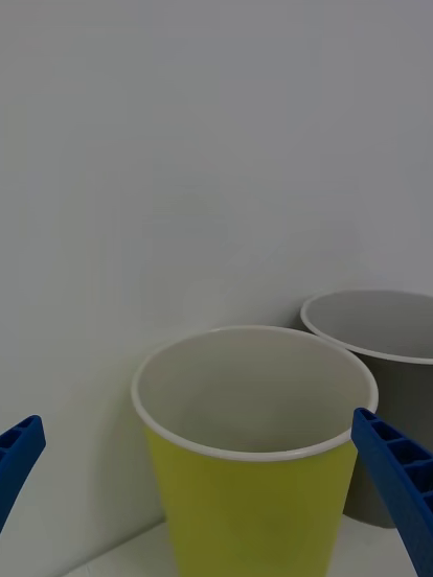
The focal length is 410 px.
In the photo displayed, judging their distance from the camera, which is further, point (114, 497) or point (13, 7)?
point (114, 497)

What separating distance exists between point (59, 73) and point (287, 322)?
35.6cm

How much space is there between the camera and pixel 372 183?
534 mm

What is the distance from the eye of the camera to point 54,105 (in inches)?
12.46

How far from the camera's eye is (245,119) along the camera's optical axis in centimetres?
41.3

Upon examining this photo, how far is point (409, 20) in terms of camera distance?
0.493 meters

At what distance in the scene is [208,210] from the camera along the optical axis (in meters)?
0.412

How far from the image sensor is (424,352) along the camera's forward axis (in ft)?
1.693

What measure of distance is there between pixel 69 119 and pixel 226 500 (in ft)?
1.022

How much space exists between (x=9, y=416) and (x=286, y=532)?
0.809 feet

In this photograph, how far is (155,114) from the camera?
362 mm

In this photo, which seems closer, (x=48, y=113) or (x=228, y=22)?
(x=48, y=113)

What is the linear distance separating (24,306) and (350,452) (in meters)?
0.278

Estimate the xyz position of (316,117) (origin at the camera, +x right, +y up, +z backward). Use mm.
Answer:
(109, 187, -461)

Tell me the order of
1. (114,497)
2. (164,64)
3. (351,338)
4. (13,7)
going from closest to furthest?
1. (13,7)
2. (164,64)
3. (114,497)
4. (351,338)

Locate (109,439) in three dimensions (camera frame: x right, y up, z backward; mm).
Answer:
(-109, -153, -405)

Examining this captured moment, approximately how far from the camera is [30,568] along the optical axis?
0.394 metres

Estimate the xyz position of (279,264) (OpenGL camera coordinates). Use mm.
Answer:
(73, 27, -483)

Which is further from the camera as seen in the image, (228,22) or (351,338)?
(351,338)

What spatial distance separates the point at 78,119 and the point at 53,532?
393 mm

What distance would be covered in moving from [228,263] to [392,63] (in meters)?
0.314

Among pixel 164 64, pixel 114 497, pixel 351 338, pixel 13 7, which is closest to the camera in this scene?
pixel 13 7

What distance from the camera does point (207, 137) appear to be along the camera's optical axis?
394 millimetres
